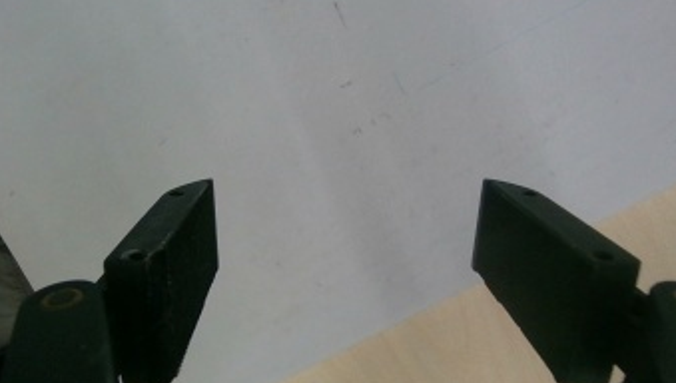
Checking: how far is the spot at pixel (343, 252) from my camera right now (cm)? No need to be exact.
around 26 centimetres
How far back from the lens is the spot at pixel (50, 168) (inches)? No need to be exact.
around 9 inches
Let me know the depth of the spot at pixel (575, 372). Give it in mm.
around 76 millimetres
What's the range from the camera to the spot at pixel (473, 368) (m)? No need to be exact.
around 0.30 metres
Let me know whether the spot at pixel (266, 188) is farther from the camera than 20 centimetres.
yes
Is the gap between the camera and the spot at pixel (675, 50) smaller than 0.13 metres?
no
